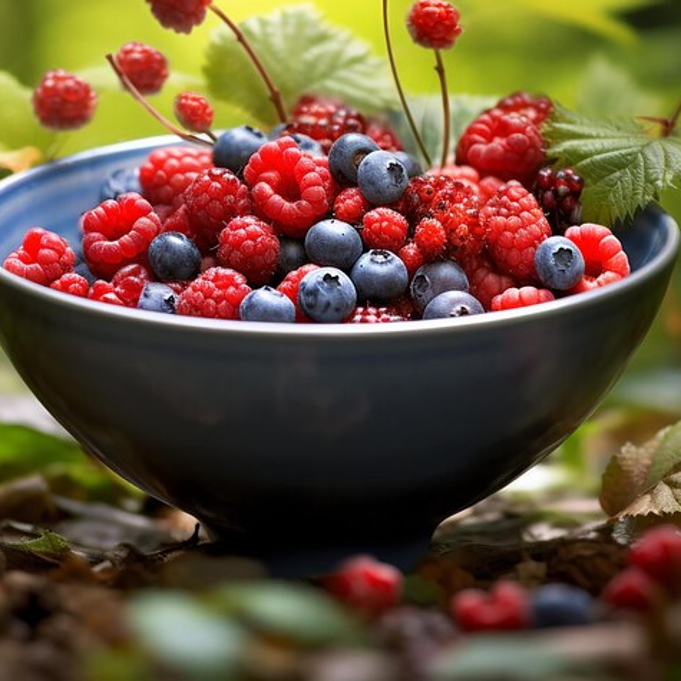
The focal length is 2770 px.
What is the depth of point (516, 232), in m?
0.698
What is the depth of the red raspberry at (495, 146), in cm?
74.1
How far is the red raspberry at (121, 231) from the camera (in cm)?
71.9
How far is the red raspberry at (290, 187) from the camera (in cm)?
70.6
